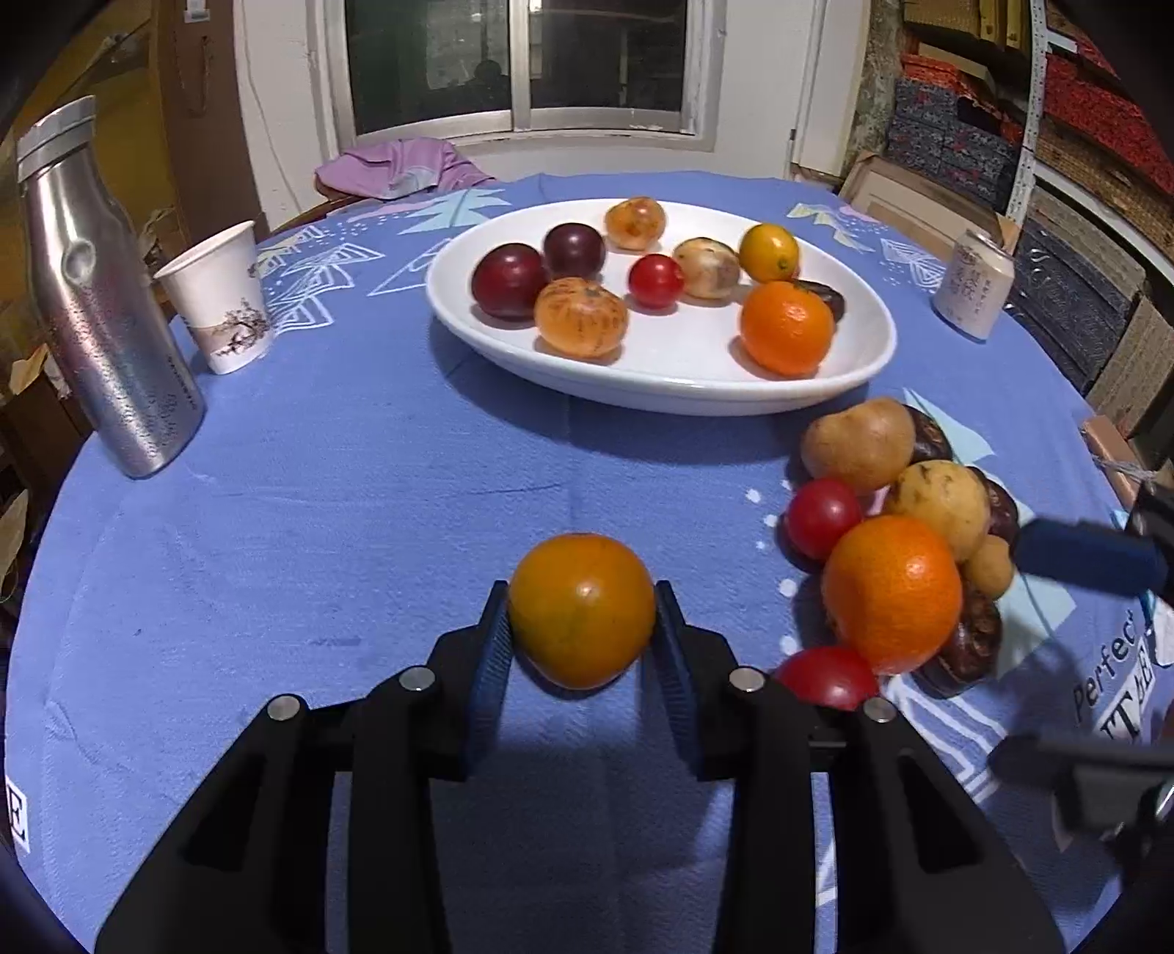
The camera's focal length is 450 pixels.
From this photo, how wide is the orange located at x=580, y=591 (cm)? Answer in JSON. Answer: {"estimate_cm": 3.5}
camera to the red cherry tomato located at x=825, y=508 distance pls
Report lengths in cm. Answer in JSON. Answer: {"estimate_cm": 13.0}
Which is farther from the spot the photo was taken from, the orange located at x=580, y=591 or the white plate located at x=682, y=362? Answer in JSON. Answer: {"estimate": "white plate"}
